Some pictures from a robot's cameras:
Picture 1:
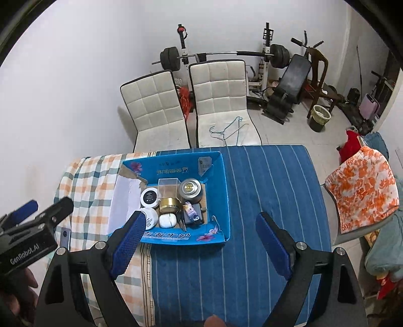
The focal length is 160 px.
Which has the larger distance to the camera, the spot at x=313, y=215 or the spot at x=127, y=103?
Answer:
the spot at x=127, y=103
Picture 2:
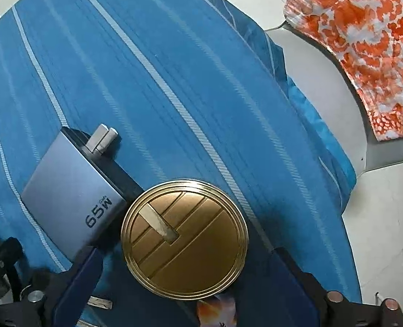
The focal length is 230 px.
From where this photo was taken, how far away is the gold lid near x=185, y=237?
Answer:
10.2 cm
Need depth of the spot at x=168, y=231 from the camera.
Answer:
10.2 cm
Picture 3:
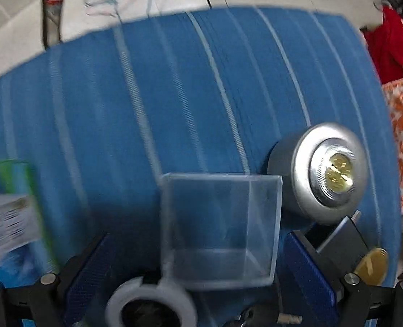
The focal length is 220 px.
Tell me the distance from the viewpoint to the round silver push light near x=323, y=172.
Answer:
12.5 cm
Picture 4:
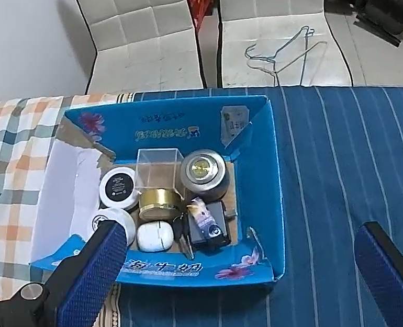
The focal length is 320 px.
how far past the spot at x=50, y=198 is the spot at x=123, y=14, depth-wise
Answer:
62.5 cm
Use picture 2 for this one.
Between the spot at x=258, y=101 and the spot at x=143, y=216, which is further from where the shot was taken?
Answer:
the spot at x=258, y=101
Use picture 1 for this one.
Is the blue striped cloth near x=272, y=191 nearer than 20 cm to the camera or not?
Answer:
no
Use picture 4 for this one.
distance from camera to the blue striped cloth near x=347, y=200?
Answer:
46.5 cm
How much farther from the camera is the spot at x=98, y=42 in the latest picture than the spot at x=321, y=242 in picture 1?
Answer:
80.7 cm
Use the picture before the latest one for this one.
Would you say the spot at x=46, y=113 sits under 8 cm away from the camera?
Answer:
no
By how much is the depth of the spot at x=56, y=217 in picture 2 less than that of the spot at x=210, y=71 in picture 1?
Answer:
80.4 cm
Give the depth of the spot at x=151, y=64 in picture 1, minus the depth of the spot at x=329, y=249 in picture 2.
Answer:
149.6 cm
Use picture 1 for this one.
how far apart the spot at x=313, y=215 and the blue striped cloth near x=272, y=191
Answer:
17.7 cm
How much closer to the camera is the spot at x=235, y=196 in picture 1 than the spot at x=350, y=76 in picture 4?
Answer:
44.2 cm
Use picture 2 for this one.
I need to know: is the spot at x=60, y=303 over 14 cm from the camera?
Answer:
no
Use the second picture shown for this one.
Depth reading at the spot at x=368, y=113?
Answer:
39.3 cm
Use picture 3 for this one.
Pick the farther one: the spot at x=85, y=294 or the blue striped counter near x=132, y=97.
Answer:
the blue striped counter near x=132, y=97
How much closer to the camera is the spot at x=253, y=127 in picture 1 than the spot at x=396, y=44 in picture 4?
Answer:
44.9 cm
